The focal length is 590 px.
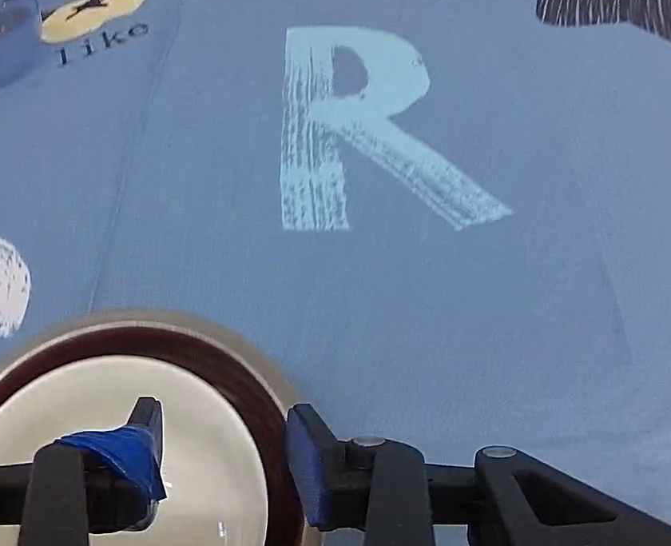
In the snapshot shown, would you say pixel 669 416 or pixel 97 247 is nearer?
pixel 669 416

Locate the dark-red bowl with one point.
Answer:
(270, 409)

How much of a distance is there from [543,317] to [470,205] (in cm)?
7.3

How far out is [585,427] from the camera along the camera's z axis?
224 millimetres

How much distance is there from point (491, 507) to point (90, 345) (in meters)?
0.156

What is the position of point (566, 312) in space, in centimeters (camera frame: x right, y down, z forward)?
(10.6, 1.8, 25.7)

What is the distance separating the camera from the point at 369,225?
0.295 m

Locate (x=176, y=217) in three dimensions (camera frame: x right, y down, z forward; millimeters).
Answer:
(-84, -30, 308)

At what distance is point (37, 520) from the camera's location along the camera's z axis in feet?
0.210

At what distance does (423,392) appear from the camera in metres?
0.239

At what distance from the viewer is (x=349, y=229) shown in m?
0.294

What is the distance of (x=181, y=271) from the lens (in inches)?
11.24

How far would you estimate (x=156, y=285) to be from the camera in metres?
0.281

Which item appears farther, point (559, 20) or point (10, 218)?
point (559, 20)

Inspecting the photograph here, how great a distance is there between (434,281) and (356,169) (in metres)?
0.085

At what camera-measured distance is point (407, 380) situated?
243 mm

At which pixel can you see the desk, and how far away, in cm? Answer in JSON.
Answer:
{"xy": [470, 307], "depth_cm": 26.3}

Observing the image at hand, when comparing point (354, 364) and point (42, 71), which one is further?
point (42, 71)

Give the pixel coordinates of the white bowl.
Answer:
(206, 466)

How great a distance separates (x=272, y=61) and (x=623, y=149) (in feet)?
0.786
